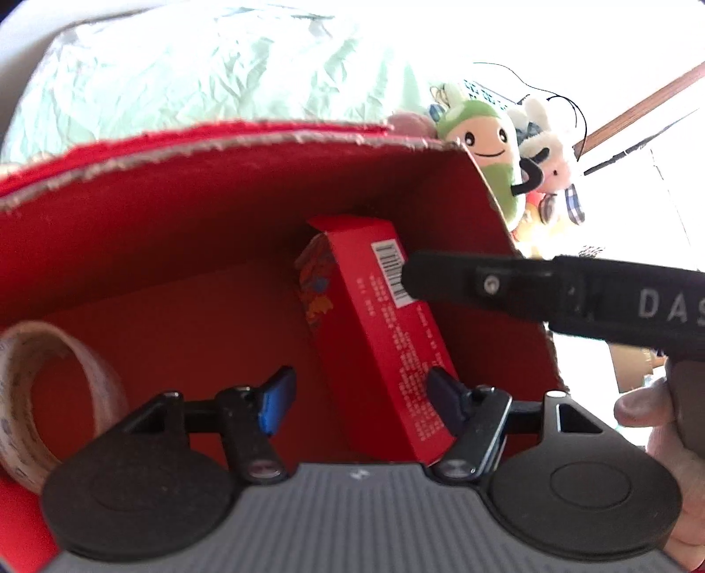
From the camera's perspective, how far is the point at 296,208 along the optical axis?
0.17 meters

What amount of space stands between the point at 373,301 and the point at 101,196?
129 mm

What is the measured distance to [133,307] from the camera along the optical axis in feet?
0.56

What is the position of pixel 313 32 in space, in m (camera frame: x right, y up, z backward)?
(-0.068, 0.353, -0.339)

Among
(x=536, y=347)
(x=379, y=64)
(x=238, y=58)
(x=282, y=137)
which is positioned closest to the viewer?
(x=282, y=137)

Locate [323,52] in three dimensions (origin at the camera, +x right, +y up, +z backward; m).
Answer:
(-0.051, 0.306, -0.335)

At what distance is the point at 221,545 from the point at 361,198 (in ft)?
0.58

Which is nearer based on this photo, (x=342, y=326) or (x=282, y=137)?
(x=282, y=137)

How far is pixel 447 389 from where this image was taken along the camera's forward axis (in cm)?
12.5

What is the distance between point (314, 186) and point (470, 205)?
82 millimetres

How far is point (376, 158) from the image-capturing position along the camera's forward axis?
0.473 feet

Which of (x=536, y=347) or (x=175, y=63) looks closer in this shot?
(x=536, y=347)

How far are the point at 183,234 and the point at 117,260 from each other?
0.128 feet

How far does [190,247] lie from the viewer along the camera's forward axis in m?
0.16

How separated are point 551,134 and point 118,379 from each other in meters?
0.44

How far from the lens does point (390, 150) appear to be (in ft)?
0.47

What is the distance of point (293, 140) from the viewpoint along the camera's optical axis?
0.11 meters

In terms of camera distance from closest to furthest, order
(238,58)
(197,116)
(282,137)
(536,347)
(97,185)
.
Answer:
(97,185) < (282,137) < (536,347) < (197,116) < (238,58)

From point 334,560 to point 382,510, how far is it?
0.01 m

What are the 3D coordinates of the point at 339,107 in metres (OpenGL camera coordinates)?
(-0.025, 0.200, -0.314)

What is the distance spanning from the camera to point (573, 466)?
0.170ft

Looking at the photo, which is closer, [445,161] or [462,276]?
[462,276]

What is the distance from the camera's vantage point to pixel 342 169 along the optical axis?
0.14m
